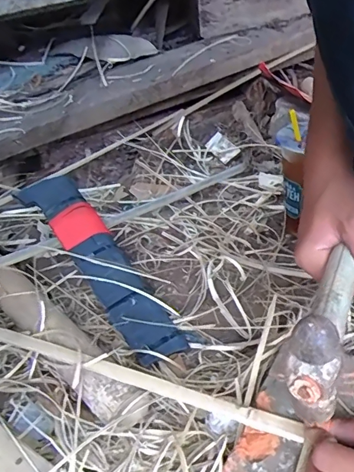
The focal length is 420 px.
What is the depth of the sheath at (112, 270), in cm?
52.8
